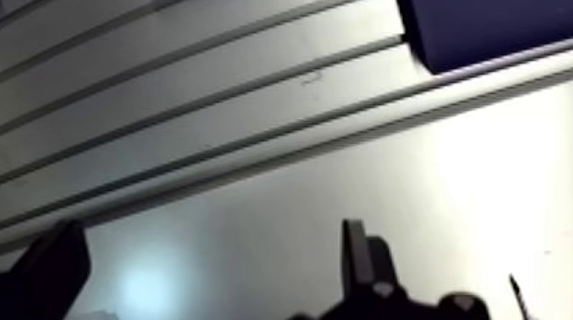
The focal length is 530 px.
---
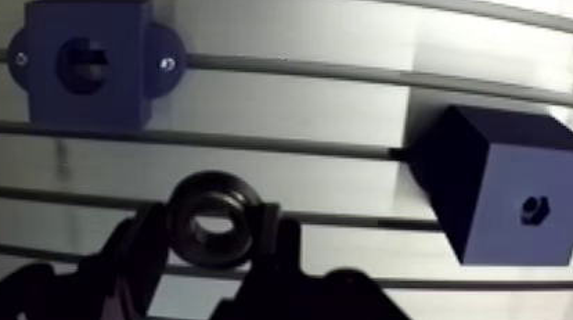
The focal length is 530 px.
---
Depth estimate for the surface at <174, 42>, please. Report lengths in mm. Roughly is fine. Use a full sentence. The camera sees the surface at <174, 42> at a depth of 301 mm.
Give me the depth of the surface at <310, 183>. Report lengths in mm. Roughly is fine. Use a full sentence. The distance between the camera and the surface at <310, 183> comes out to 344 mm.
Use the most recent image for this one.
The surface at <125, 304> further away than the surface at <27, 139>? no
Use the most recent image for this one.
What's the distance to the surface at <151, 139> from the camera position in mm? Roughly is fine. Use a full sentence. The range from the camera to the surface at <151, 139> is 337 mm.
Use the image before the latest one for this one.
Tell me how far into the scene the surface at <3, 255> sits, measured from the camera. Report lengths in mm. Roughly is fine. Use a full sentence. Measured from the camera, the surface at <3, 255> is 547 mm away.
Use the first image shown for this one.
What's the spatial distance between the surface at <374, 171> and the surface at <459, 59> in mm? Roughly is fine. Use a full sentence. The real-world distance between the surface at <374, 171> and the surface at <459, 59> is approximately 131 mm.
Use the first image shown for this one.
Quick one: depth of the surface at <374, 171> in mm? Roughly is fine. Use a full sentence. The surface at <374, 171> appears at a camera distance of 497 mm.
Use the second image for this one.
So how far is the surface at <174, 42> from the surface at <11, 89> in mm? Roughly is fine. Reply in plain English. Straight-line distance, the surface at <174, 42> to the surface at <11, 89>: 122 mm.
